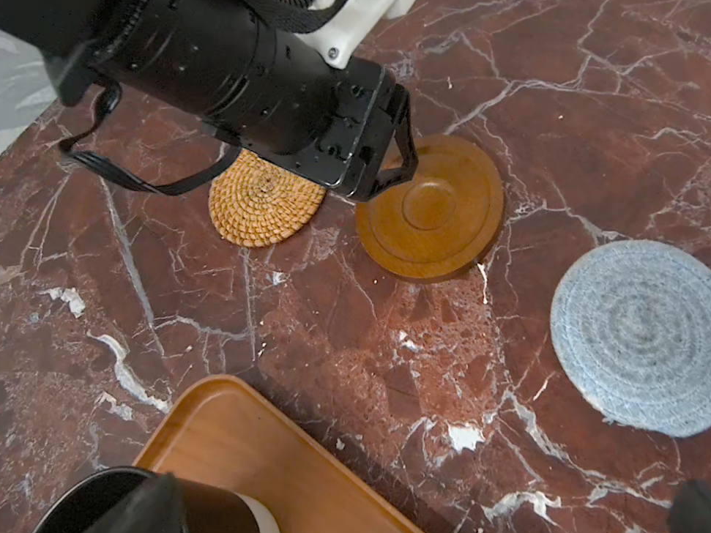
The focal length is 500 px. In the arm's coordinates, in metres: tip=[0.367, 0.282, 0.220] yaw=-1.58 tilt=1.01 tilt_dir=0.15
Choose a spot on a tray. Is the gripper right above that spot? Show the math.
Tray: at (228, 441)
Spot straight below the gripper: (508, 514)
Offset right in the picture ~ -0.176 m
Offset up in the picture ~ 0.040 m
Picture right, in the arm's axes = (cos(yaw), sin(yaw)) = (cos(-1.58), sin(-1.58)) = (-0.009, -1.000)
Picture up, in the arm's axes = (-sin(yaw), cos(yaw)) = (1.000, -0.009)
Move = offset right * picture right + offset up * picture up = -0.176 * (-0.009, -1.000) + 0.040 * (1.000, -0.009) = (0.042, 0.176) m
New position = tip + move = (0.367, 0.282) + (0.042, 0.176) = (0.409, 0.458) m
Distance to move = sqrt(0.042**2 + 0.176**2) = 0.181 m
Lined up (within 0.02 m)? 0.181 >= 0.02, so no
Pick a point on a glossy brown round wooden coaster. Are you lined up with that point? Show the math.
Glossy brown round wooden coaster: at (429, 225)
Spot straight below the gripper: (508, 514)
Offset right in the picture ~ -0.038 m
Offset up in the picture ~ 0.167 m
Picture right, in the arm's axes = (cos(yaw), sin(yaw)) = (cos(-1.58), sin(-1.58)) = (-0.009, -1.000)
Picture up, in the arm's axes = (-sin(yaw), cos(yaw)) = (1.000, -0.009)
Move = offset right * picture right + offset up * picture up = -0.038 * (-0.009, -1.000) + 0.167 * (1.000, -0.009) = (0.167, 0.036) m
New position = tip + move = (0.367, 0.282) + (0.167, 0.036) = (0.534, 0.318) m
Distance to move = sqrt(0.167**2 + 0.036**2) = 0.171 m
Lined up (within 0.02 m)? 0.171 >= 0.02, so no
